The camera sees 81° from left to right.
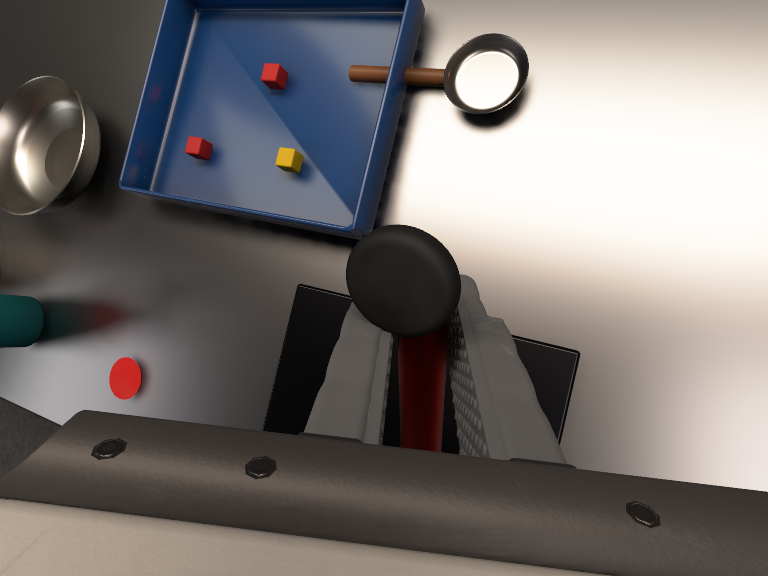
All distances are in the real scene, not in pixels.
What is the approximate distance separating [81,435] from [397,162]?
361mm

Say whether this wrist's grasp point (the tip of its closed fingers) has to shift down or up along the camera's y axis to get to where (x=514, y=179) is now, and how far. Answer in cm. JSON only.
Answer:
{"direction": "up", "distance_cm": 9.1}

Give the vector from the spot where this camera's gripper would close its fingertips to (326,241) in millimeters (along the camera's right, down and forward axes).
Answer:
(-70, -46, 209)

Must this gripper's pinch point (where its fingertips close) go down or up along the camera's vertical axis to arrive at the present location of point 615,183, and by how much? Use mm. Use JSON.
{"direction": "up", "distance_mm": 82}

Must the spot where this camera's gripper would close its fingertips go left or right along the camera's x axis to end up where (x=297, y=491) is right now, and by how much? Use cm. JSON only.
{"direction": "left", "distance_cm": 3.0}

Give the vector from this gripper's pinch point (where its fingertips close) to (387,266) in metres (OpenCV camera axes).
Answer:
(-0.016, -0.010, -0.077)

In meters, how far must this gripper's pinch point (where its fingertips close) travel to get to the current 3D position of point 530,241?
0.183

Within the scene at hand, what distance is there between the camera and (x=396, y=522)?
63 mm

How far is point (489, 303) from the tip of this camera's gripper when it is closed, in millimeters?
169

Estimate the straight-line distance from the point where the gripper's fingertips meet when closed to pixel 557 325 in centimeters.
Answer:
18.0

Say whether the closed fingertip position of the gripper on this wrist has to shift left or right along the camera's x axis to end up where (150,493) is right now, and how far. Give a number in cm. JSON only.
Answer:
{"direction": "left", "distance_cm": 5.0}

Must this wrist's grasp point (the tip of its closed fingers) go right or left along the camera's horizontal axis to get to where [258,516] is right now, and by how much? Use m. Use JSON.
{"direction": "left", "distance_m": 0.034}

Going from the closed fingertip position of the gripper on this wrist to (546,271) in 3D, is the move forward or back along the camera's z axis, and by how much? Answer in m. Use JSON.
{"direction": "forward", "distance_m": 0.143}

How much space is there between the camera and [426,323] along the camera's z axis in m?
0.134

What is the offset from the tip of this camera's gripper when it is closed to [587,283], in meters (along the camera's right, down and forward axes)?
(0.136, -0.007, 0.132)

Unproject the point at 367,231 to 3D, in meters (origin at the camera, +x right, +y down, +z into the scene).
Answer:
(-0.014, -0.049, 0.390)

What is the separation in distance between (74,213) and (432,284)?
1.839 feet

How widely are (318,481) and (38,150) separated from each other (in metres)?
0.662

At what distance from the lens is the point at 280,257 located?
431 mm

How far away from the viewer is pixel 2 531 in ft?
0.182
